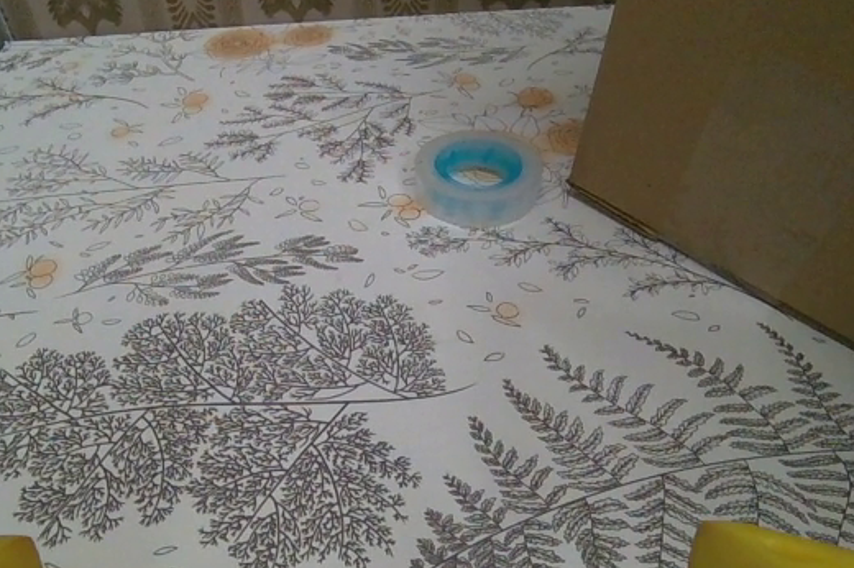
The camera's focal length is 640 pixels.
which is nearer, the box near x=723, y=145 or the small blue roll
the box
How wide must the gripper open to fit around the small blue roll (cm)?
4.7 centimetres
